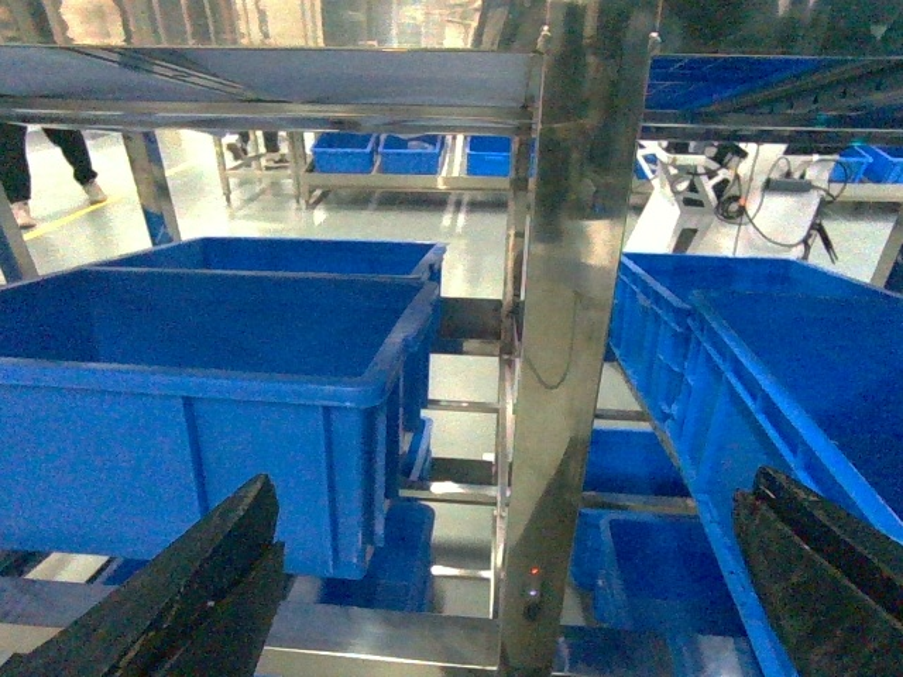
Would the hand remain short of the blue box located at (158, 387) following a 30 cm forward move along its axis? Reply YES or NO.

NO

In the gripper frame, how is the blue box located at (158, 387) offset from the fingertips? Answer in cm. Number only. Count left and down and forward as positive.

[21.2, 14.5, 24.4]

